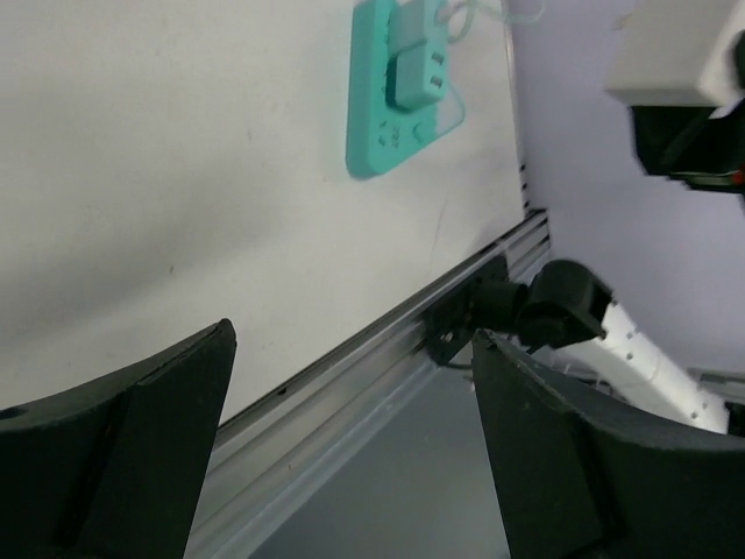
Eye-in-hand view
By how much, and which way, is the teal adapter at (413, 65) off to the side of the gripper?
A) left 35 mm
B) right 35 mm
B) right 35 mm
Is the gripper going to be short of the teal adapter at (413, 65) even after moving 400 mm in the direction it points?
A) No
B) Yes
A) No
